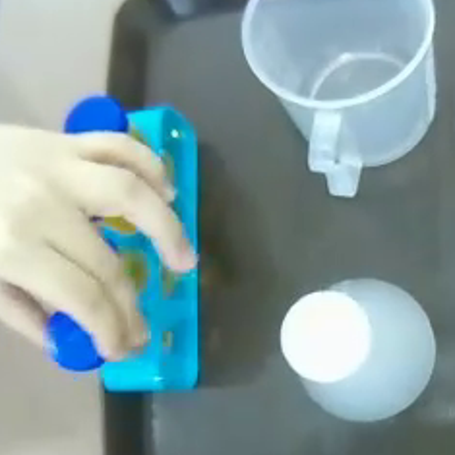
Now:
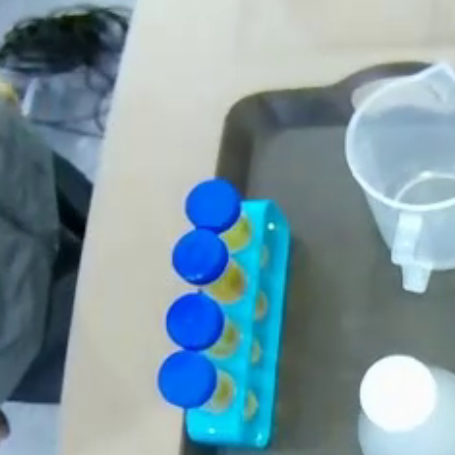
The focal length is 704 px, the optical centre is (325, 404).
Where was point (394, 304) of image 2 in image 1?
[321, 210]
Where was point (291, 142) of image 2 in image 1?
[190, 36]
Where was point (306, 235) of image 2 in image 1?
[216, 138]
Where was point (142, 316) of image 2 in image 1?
hidden
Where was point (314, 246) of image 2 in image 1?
[226, 151]
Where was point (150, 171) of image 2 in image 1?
[39, 88]
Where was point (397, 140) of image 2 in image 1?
[308, 22]
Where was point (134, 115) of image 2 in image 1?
[18, 28]
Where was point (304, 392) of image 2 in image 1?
[231, 319]
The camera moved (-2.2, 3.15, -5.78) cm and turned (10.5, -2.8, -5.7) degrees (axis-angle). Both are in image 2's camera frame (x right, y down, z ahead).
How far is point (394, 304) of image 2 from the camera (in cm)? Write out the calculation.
Match in image 1: (321, 210)
Lens distortion: too large to triangulate
Depth ≈ 50.2 cm
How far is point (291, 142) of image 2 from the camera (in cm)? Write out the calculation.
Match in image 1: (190, 36)
Lens distortion: too large to triangulate
Depth ≈ 54.6 cm
